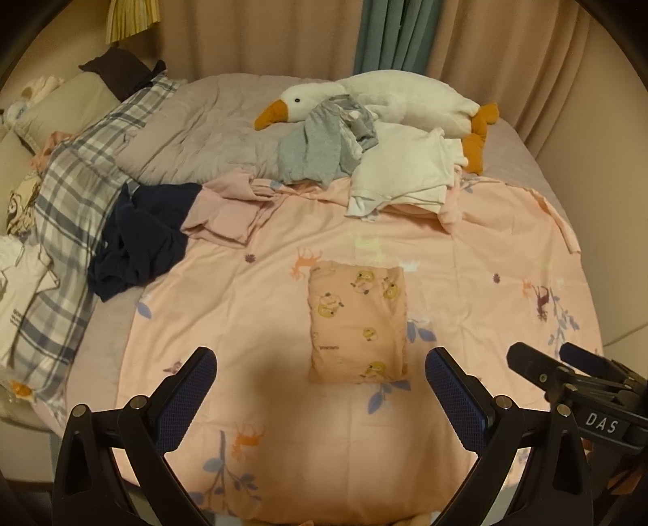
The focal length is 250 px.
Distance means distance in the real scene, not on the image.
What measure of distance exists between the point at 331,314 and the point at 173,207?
471 mm

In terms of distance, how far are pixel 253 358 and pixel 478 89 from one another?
1.467m

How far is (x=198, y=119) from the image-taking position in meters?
0.719

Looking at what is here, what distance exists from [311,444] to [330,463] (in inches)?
1.77

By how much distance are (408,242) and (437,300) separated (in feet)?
0.498

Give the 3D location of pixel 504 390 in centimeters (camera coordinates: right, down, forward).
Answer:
(37.5, 24.2, 35.4)

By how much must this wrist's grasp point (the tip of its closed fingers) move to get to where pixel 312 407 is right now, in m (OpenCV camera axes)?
(-0.012, 0.183, 0.222)

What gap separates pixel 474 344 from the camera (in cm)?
40.8

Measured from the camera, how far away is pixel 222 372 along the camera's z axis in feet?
1.235

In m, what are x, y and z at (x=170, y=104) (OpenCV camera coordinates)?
(-0.620, -0.691, 0.703)

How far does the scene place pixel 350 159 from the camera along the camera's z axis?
0.570m

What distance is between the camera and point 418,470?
0.286 metres

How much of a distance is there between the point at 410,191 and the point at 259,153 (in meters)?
0.423

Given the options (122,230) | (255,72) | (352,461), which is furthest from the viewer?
(255,72)

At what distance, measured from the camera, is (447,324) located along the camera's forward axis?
43.0 cm

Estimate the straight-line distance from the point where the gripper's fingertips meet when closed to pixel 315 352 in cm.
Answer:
28.7

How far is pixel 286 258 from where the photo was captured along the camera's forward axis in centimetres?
50.0

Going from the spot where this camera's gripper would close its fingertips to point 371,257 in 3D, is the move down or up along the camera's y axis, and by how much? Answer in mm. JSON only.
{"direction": "up", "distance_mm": 64}

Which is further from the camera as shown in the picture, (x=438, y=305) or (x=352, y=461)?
(x=438, y=305)

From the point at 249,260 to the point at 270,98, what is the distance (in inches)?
33.66

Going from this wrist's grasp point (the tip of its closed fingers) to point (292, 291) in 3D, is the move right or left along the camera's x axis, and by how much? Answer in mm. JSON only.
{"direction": "left", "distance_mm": 51}

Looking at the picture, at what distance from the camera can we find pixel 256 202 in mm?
561

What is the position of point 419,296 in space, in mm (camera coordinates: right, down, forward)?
(198, 50, 459)

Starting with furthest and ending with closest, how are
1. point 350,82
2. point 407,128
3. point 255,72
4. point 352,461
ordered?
point 255,72 > point 350,82 > point 407,128 > point 352,461

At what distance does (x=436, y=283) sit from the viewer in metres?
0.477

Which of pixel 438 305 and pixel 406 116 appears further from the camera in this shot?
pixel 406 116

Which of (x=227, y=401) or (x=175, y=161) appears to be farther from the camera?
(x=175, y=161)
